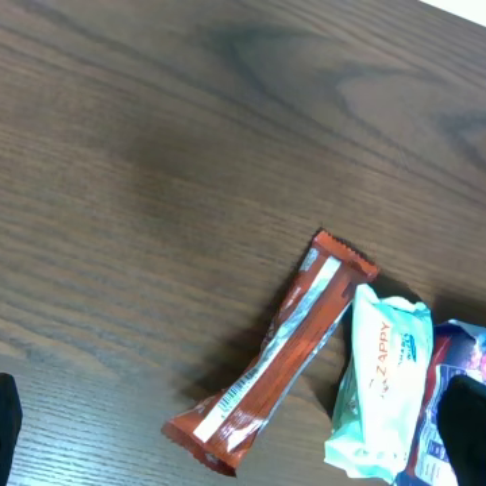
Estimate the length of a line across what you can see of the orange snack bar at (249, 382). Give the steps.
Physical span: about 17.2 cm
Endpoints: (194, 455), (351, 249)
Span in the image = sqrt((351 - 194)^2 + (455 - 249)^2) = 259 px
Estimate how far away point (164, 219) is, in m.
0.303
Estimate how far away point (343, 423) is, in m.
0.269
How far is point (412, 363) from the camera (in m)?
0.278
